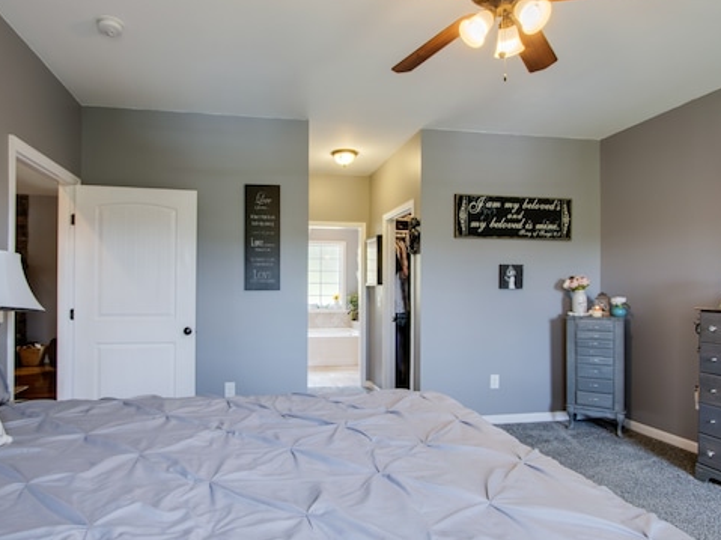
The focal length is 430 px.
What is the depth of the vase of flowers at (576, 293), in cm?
369.7
